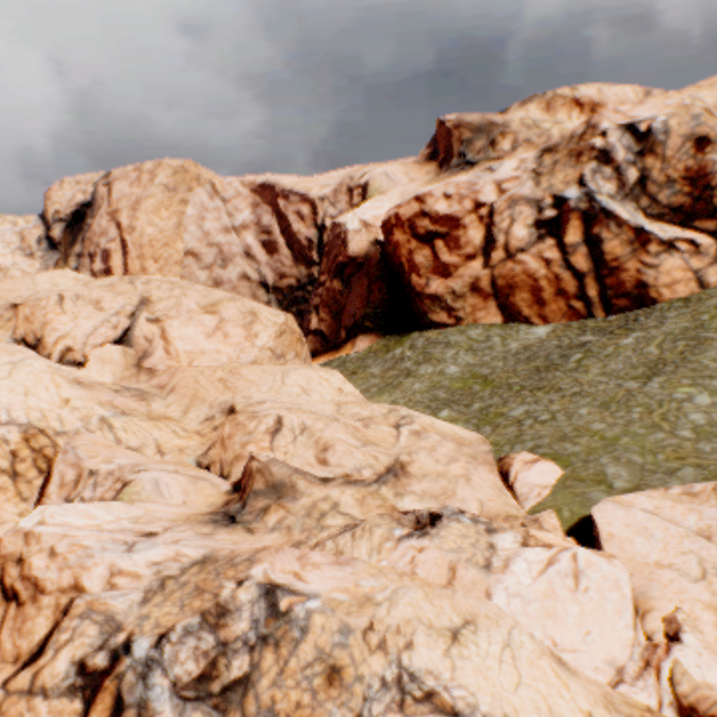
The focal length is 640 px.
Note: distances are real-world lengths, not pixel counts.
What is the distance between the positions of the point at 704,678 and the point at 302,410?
20039 millimetres

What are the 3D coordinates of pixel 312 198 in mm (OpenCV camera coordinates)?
(-5435, -17887, 74967)

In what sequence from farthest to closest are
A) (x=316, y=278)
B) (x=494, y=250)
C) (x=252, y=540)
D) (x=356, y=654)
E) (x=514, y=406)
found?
(x=316, y=278) > (x=494, y=250) > (x=514, y=406) > (x=252, y=540) > (x=356, y=654)

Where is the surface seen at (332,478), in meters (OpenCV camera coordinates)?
(-1.11, 4.99, 25.85)

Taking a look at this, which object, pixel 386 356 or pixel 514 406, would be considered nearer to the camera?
pixel 514 406

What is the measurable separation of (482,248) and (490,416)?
19344mm

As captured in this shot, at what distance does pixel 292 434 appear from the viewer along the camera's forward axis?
28.8m

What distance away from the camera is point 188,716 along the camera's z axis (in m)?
11.5

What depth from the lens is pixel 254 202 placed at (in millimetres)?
81066

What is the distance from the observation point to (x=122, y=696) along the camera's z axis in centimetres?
1144

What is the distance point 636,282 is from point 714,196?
24.0 ft

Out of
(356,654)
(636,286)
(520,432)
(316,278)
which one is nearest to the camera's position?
(356,654)

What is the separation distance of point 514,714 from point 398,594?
3.31 metres

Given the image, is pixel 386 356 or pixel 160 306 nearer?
pixel 160 306

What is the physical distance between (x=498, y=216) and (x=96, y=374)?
31955mm

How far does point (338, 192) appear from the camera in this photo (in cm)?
7440

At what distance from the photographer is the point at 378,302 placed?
58.2 m

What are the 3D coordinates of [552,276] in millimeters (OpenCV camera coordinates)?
(14023, -5747, 48235)

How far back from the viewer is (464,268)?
170 feet

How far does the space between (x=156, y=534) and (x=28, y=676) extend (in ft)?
26.7

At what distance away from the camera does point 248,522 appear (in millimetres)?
22213

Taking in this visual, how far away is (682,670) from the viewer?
16098mm

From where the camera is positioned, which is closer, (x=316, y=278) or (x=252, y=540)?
(x=252, y=540)
